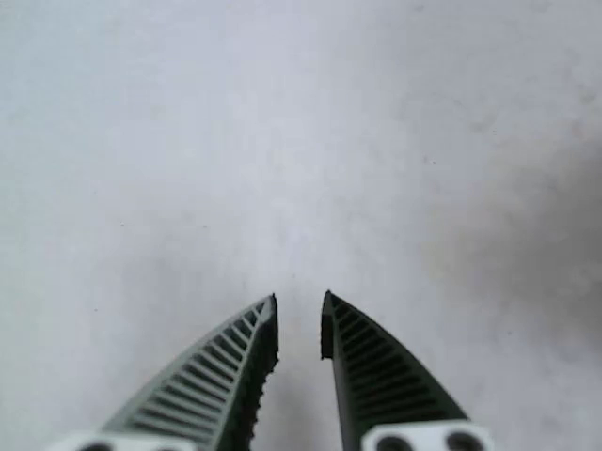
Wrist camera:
what depth is the spot at pixel (582, 170) at
I need it in mm.
182
How far are the spot at pixel (377, 146) and the spot at pixel (48, 211) from each other in mm?
187
does the spot at pixel (377, 146) sit further than 100 mm away from the lens
Answer yes or no.
Yes.
Of the spot at pixel (48, 211) and the spot at pixel (396, 403), which one is farther from the camera?
spot at pixel (48, 211)
I want to know how far the spot at pixel (427, 336) is from the camera. I need it in mm.
179
Report the depth value at the spot at pixel (419, 95). I need it in mm.
211
Compute the depth of the spot at pixel (595, 225) in camera coordinates. I need it in mm.
174
Can you estimate how far the spot at pixel (595, 225) is from the spot at pixel (427, 336) in mm?
82
